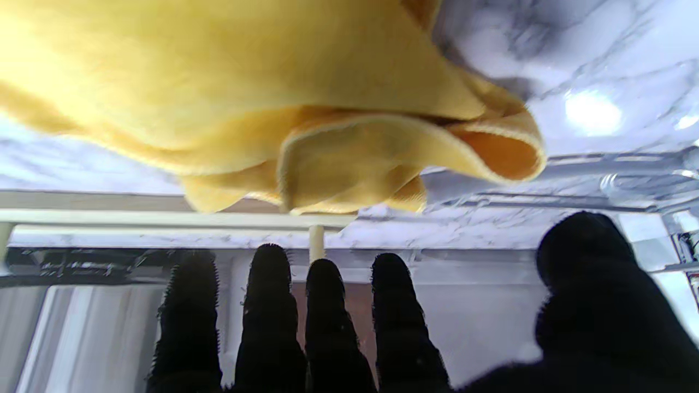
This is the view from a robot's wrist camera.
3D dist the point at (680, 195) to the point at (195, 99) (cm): 51.4
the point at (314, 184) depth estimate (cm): 15.9
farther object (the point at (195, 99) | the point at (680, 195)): point at (680, 195)
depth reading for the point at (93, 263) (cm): 42.6
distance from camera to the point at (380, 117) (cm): 12.0
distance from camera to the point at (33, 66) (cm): 9.6
